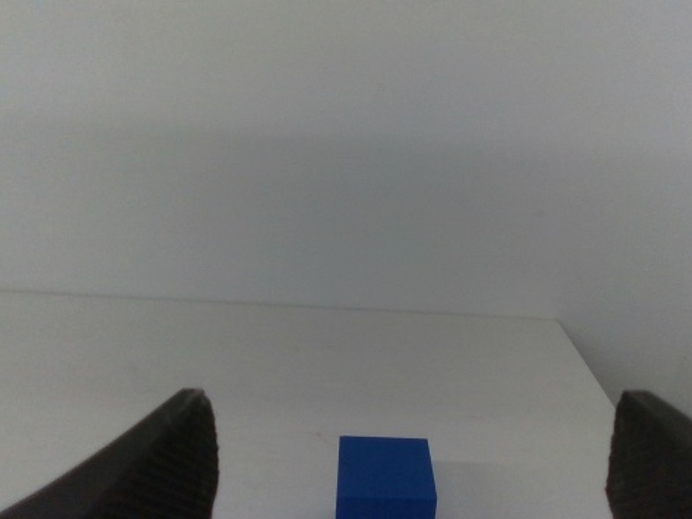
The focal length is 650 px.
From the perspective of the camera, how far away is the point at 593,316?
0.68 meters

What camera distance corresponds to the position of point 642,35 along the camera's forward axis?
23.00 inches

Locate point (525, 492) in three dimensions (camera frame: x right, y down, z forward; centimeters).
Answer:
(11.3, 14.6, 40.6)

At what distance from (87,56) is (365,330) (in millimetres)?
356

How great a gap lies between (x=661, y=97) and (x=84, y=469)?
637 mm

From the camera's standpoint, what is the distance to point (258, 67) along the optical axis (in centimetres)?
60.3

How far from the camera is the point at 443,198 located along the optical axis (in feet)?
2.10

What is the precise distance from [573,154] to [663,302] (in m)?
0.19

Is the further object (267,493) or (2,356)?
(2,356)

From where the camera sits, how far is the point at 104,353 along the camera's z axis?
555mm

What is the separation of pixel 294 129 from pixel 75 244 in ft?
0.81

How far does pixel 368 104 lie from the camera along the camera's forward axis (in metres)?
0.61

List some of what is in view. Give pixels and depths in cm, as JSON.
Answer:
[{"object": "blue cube", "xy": [387, 476], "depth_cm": 33.9}]

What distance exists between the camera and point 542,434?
1.542ft

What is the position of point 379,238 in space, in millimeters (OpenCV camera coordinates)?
(34, -21, 654)

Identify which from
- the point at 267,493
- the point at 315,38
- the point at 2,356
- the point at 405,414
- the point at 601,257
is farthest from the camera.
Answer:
the point at 601,257

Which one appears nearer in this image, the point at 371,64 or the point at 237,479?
the point at 237,479

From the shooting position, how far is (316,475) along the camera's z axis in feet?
1.36
